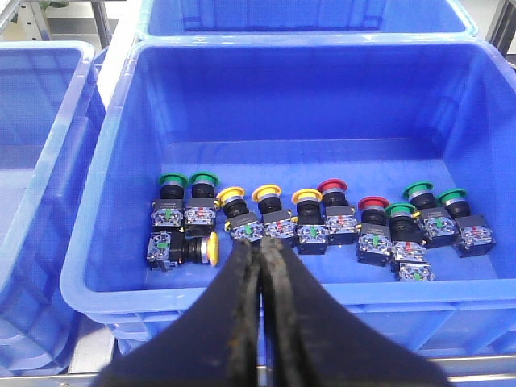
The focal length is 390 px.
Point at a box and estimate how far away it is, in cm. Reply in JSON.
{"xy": [164, 18], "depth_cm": 59.5}
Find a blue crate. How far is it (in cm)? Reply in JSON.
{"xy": [51, 106], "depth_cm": 51.4}
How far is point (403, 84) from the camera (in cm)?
51.3
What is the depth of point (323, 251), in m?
0.457
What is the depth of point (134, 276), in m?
0.394
